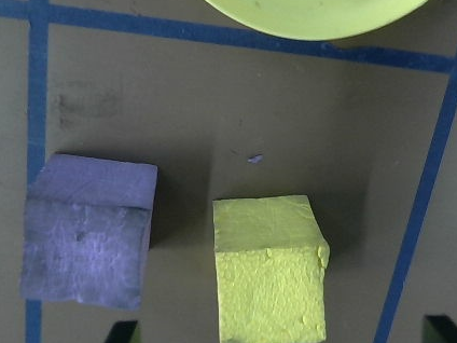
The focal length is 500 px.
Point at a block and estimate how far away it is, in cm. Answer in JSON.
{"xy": [271, 245], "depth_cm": 25.7}
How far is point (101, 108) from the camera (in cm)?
28.2
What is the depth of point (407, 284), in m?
0.340
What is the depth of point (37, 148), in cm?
28.6
